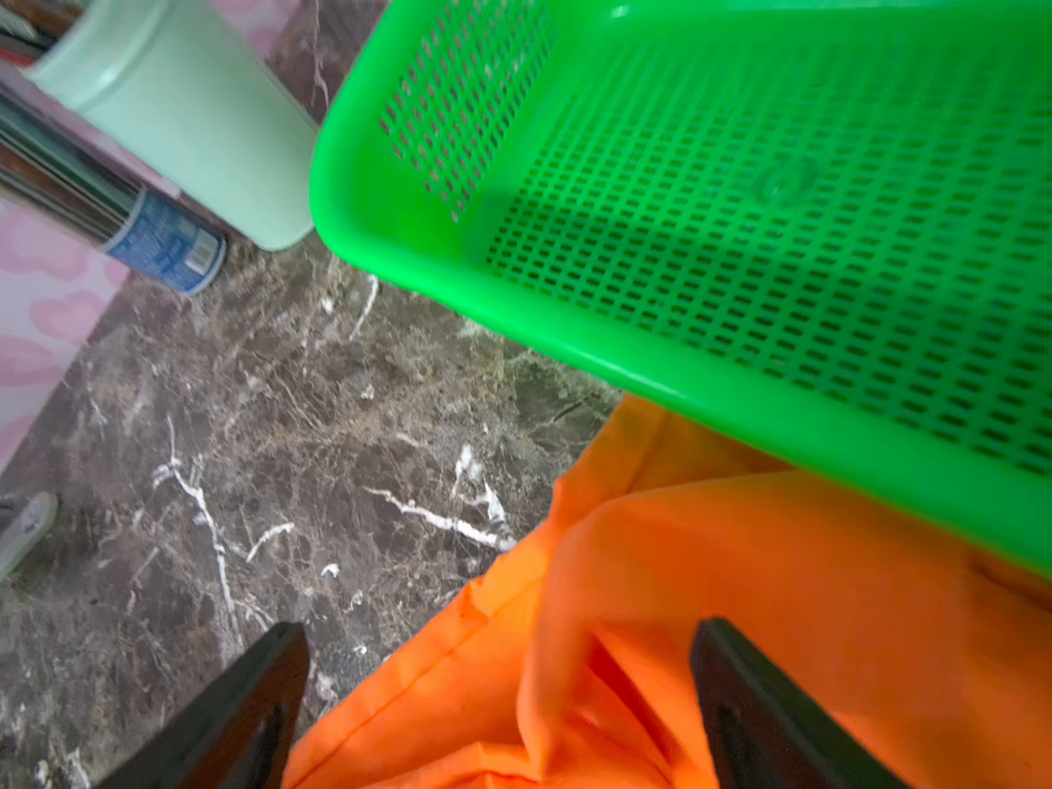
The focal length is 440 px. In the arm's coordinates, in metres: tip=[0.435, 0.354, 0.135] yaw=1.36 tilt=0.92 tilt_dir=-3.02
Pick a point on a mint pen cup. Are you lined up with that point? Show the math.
Mint pen cup: pixel (150, 67)
Going straight down, the gripper lands at: (599, 620)
Gap right in the image ≈ -0.204 m
Gap up in the image ≈ 0.262 m
Image right, in the arm's axes = (cos(yaw), sin(yaw)) = (cos(1.36), sin(1.36)) = (0.209, 0.978)
Image up, in the arm's axes = (-sin(yaw), cos(yaw)) = (-0.978, 0.209)
Move = gap right × image right + gap up × image up = -0.204 × (0.209, 0.978) + 0.262 × (-0.978, 0.209) = (-0.299, -0.145) m
Goal = tip + move = (0.435, 0.354) + (-0.299, -0.145) = (0.136, 0.209) m
Distance to move = √((-0.299)² + (-0.145)²) = 0.332 m
Lined up (within 0.02 m)? 0.332 ≥ 0.02, so no
